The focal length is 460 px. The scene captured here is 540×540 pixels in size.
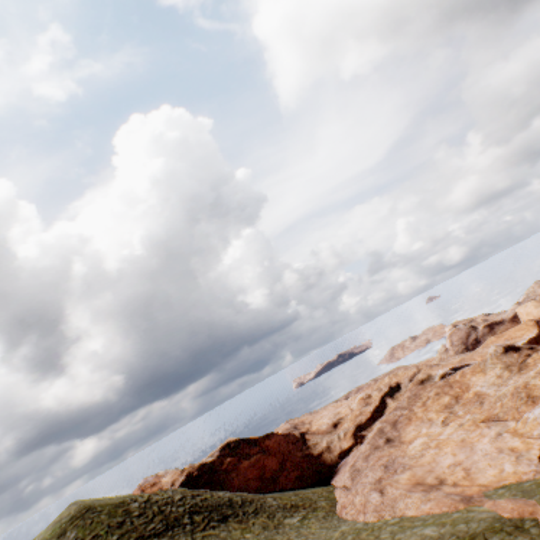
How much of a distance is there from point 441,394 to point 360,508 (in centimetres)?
2528

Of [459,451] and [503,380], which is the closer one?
[459,451]

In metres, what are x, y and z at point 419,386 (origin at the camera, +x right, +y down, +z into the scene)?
(19.16, 15.24, 58.59)

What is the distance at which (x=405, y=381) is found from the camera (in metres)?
73.9

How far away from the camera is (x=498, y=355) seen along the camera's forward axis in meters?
53.6

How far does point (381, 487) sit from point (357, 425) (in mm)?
32504

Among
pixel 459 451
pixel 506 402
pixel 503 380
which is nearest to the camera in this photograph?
pixel 459 451

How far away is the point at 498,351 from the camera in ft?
177

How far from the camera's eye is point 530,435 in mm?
31598

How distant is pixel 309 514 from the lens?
3626 cm

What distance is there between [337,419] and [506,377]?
98.9 feet

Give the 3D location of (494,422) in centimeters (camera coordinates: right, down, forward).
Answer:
(1820, 1256, 3696)

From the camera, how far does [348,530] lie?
29257mm

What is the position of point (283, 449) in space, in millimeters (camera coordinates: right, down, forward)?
(1787, 23078, 57899)

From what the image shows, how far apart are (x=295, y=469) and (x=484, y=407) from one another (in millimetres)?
23207

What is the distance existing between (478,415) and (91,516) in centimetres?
3452

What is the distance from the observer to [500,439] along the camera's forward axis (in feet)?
109

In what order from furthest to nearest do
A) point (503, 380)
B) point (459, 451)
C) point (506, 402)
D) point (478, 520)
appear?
point (503, 380)
point (506, 402)
point (459, 451)
point (478, 520)

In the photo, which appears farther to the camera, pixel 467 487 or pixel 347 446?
pixel 347 446

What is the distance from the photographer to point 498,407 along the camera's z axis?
132ft

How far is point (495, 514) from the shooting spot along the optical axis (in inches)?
903

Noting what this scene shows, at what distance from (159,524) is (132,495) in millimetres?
9998

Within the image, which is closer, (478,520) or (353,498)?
(478,520)
